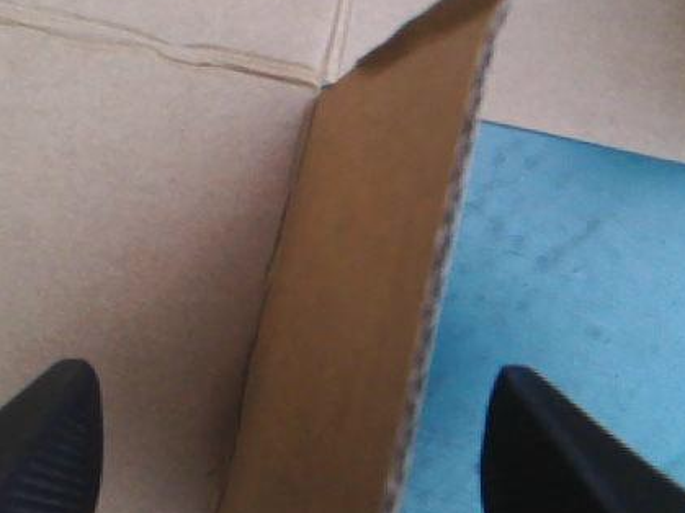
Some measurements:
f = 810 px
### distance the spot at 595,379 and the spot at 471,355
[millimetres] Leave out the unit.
25

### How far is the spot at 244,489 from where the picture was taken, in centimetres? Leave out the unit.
14.2

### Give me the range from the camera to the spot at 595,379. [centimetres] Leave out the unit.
16.7

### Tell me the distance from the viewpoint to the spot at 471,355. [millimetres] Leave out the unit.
166

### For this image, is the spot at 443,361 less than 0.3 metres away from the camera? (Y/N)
Y

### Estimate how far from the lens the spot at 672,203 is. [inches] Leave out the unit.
6.5

